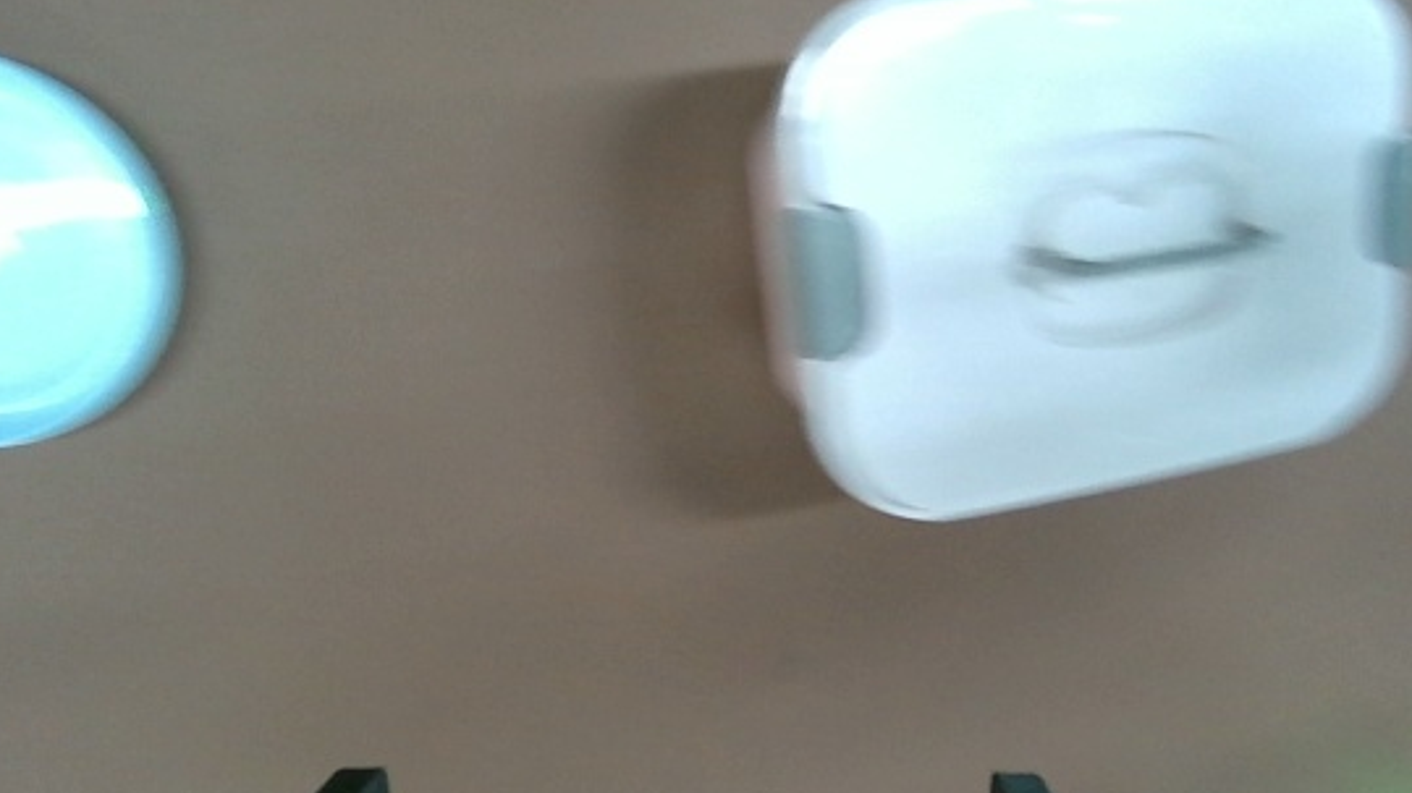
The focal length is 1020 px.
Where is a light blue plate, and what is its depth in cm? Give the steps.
Location: (43, 244)
Opposite edges: (43, 74), (43, 438)
Apparent size = 438 − 74 = 364 px
Real size ≈ 17.2 cm
Distance = focal length × real size ÷ apparent size = 1020 × 17.2 ÷ 364 = 48.2 cm
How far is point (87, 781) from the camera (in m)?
0.544
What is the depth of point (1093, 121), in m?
0.462
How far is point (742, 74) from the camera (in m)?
0.564
